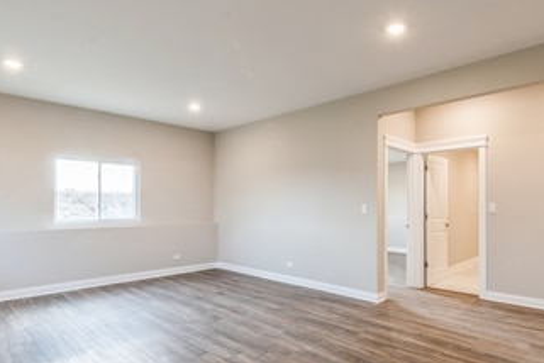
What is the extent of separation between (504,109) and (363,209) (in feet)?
7.17

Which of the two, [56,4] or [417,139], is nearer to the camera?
[56,4]

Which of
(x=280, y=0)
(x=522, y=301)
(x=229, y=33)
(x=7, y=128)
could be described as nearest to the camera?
(x=280, y=0)

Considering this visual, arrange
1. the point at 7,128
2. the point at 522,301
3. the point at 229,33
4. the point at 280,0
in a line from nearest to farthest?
1. the point at 280,0
2. the point at 229,33
3. the point at 522,301
4. the point at 7,128

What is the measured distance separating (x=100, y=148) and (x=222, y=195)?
85.8 inches

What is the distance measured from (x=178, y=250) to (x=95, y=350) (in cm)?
343

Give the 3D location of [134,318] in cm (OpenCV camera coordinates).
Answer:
(-150, 156, 411)

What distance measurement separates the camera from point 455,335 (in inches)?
126

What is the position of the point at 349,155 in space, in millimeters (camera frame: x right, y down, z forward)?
(1106, -328, 4858)

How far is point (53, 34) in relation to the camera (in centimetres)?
347

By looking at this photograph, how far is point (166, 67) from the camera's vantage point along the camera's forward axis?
409 centimetres

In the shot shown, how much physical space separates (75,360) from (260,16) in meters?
3.16

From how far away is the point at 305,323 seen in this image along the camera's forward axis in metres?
3.73

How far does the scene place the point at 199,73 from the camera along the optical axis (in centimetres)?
425

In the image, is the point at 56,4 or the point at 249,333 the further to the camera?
the point at 249,333

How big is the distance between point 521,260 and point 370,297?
191cm

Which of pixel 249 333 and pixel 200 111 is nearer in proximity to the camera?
pixel 249 333

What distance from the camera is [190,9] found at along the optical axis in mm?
2924

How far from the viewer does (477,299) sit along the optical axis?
434 cm

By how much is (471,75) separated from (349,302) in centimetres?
297

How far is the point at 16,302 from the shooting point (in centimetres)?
486

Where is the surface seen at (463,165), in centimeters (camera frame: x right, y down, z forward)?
(361, -27, 640)

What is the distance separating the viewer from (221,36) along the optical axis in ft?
11.0
